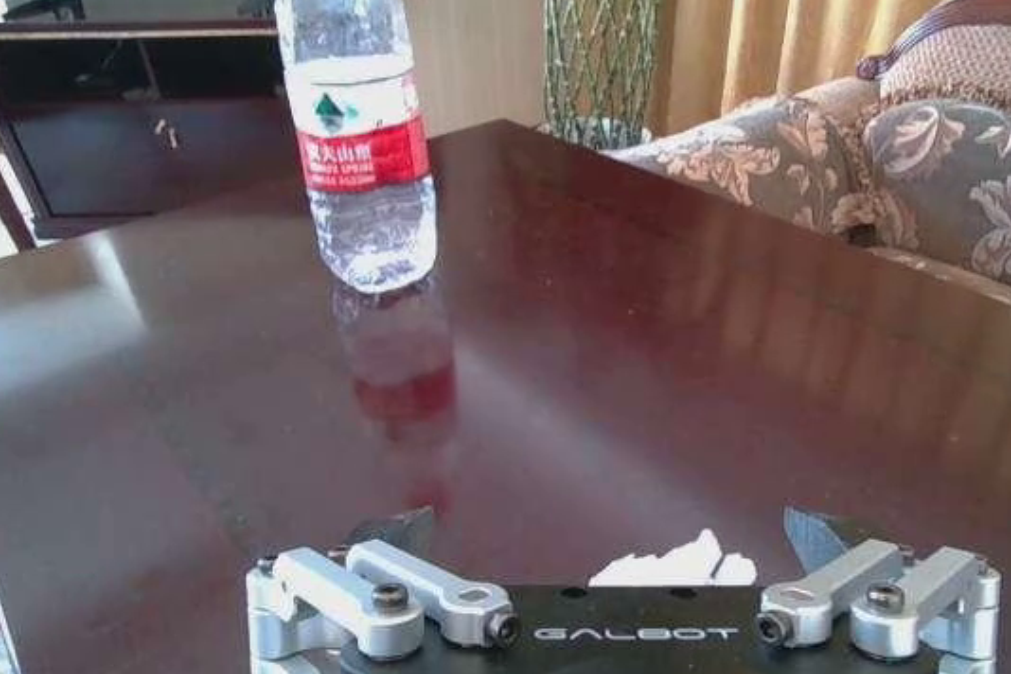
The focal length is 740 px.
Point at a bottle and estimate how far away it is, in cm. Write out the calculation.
Location: (341, 16)
Edges: (290, 99), (413, 79)
Apparent size = sqrt((413 - 290)^2 + (99 - 79)^2) = 125 px
Actual size ≈ 6.2 cm
Depth = focal length * actual size / apparent size = 740 * 6.2 / 125 = 36.7 cm
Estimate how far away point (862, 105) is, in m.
1.45
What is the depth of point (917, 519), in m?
0.28
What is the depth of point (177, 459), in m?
0.32
